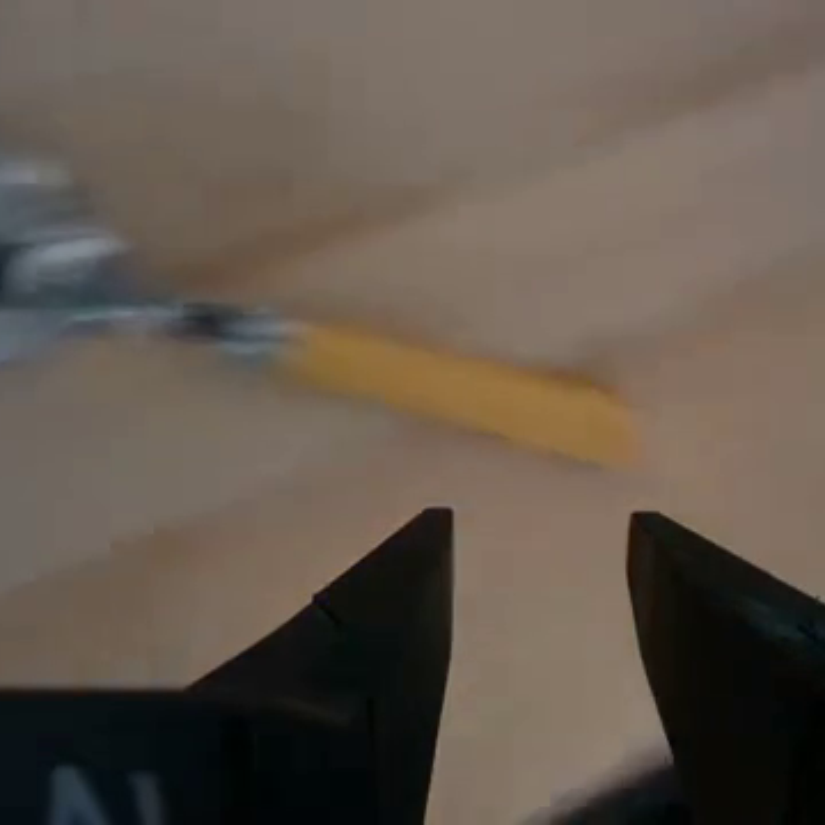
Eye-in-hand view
(1) In gripper-forward terms, how far away is the handle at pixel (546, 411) from the tips? Report lengths in millimeters.
Solution: 84 mm
